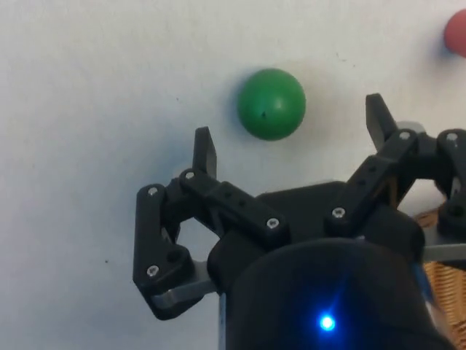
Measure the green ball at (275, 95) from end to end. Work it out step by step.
Real size ≈ 4.2 cm
Opposite edges: (256, 135), (287, 73)
Size in pixels = sqrt((287 - 256)^2 + (135 - 73)^2) = 69 px
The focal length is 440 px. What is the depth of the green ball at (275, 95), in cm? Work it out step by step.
Distance from the camera = focal length * real size / size in pixels = 440 * 4.2 / 69 = 26.8 cm
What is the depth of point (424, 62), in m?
0.30
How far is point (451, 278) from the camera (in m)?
0.39
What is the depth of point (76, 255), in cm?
36.0
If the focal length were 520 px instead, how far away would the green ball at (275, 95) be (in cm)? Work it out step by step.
Distance from the camera = focal length * real size / size in pixels = 520 * 4.2 / 69 = 31.7 cm
